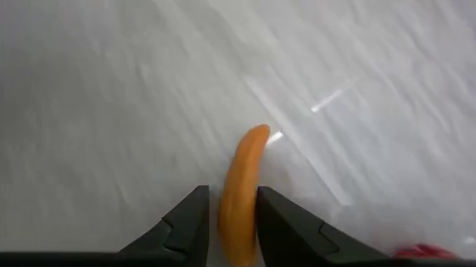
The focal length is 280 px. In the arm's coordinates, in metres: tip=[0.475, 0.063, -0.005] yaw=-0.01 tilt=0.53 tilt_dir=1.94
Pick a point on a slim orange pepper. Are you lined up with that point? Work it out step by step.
Slim orange pepper: at (243, 193)
Going straight down, the gripper lands at: (234, 195)
Offset right in the picture ~ 0.004 m
Offset up in the picture ~ 0.001 m
Picture right, in the arm's axes = (cos(yaw), sin(yaw)) = (cos(-0.01), sin(-0.01)) = (1.000, -0.010)
Picture up, in the arm's axes = (-sin(yaw), cos(yaw)) = (0.010, 1.000)
Move = offset right * picture right + offset up * picture up = 0.004 * (1.000, -0.010) + 0.001 * (0.010, 1.000) = (0.004, 0.001) m
Target = tip + move = (0.475, 0.063) + (0.004, 0.001) = (0.479, 0.064) m
Length of the move = sqrt(0.004**2 + 0.001**2) = 0.004 m
Lined up (within 0.02 m)? 0.004 < 0.02, so yes
